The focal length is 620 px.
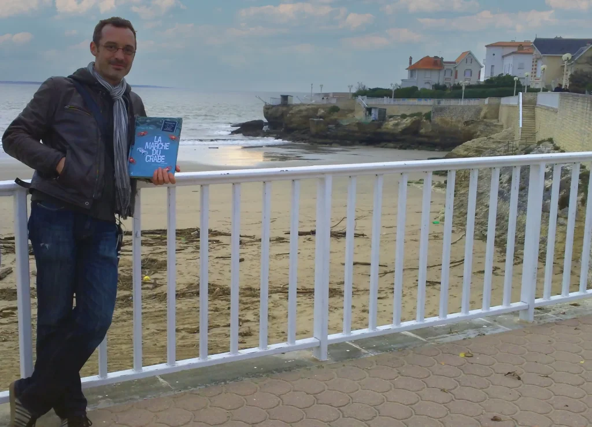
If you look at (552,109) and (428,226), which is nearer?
(428,226)

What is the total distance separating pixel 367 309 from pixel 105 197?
165 inches

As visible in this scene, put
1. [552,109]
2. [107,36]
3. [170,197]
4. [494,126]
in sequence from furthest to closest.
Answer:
[494,126] → [552,109] → [170,197] → [107,36]

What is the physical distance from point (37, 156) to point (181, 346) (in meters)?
3.04

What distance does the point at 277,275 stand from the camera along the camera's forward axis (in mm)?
7676

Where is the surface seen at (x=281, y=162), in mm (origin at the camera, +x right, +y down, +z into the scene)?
(-693, -2488, 30250)

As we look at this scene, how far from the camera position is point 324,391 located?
3.12m

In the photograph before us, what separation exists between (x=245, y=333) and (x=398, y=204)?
248 centimetres

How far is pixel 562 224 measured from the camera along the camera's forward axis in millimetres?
9438

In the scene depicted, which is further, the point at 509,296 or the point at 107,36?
the point at 509,296

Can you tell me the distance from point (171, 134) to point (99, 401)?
1.33 metres

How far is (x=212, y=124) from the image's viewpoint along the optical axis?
64.5 meters

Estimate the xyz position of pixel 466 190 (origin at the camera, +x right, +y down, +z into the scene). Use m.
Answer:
(3.95, -0.52, 14.37)

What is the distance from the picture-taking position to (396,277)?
3.61 meters

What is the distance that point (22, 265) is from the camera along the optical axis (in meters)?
2.65

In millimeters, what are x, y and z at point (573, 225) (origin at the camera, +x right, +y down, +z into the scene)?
(1888, 79, 4203)

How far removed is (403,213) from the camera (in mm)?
3535

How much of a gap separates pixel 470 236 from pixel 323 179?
108 cm

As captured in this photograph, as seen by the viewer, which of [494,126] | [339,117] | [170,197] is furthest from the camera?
[339,117]

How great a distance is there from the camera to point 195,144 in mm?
41250

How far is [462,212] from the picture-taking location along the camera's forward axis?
12383mm

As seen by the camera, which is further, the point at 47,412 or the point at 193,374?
the point at 193,374

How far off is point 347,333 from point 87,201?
5.84 ft
